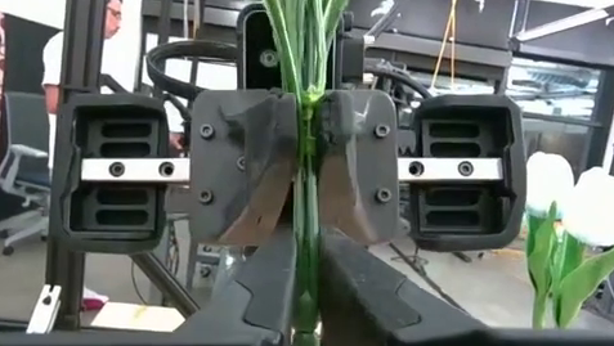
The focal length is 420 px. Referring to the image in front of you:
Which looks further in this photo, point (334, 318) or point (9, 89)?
point (9, 89)

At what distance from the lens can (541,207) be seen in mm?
310

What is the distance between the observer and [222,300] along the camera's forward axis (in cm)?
6.6

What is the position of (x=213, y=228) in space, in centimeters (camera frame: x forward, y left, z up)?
(11.4, 2.6, -1.5)

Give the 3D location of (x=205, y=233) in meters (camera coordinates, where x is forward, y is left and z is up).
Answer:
(0.115, 0.028, -0.017)

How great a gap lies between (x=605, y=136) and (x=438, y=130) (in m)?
5.872

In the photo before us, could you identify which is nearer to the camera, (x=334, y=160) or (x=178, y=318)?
(x=334, y=160)

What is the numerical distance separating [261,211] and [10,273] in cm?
342.9

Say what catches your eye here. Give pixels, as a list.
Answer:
- person (108, 26)

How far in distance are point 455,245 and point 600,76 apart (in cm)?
583.6

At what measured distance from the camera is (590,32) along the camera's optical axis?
4.801 m

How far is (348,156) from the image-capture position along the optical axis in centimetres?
10.9

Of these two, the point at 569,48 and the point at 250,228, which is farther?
the point at 569,48

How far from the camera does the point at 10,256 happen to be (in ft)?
9.941

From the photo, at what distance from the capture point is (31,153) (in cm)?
308.9

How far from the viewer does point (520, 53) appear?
481.0 centimetres

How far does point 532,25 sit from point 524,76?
569 millimetres

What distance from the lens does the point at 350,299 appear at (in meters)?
0.075
